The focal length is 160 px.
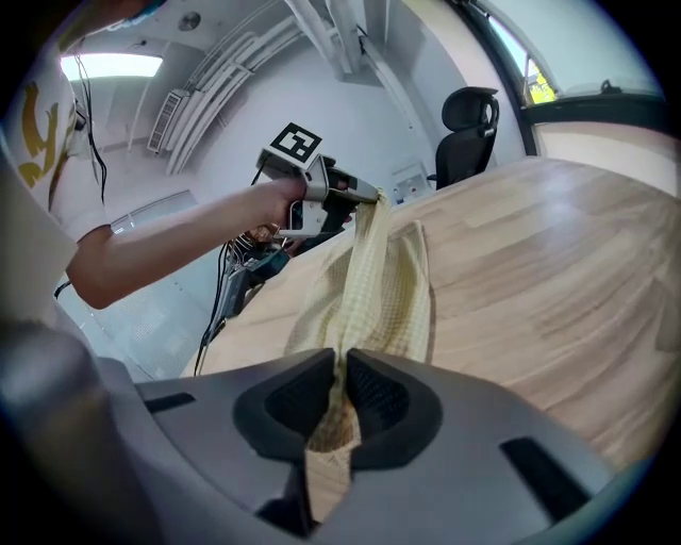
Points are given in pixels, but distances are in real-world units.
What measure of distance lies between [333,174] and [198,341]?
242.6 cm

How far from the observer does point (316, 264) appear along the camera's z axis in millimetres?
484

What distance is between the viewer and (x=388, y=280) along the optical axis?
223mm

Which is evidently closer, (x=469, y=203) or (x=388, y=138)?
(x=469, y=203)

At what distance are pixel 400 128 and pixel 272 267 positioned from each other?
186.6 centimetres

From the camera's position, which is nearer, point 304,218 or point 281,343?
point 304,218

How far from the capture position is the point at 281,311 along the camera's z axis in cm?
35.1

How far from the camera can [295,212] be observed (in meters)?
0.218

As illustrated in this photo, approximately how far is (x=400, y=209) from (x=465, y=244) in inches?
13.28

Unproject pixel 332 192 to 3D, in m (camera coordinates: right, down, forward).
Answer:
(-0.013, -0.114, 0.224)

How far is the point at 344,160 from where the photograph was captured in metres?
1.622

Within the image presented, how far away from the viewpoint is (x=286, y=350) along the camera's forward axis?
0.223m

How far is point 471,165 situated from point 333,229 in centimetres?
80.7

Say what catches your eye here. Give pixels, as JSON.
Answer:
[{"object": "pants", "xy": [366, 286]}]

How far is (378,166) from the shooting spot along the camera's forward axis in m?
1.598

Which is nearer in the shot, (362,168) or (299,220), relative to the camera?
(299,220)

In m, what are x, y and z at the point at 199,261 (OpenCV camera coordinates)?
(-2.044, -0.111, 1.870)

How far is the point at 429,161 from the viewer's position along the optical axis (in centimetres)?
118.4
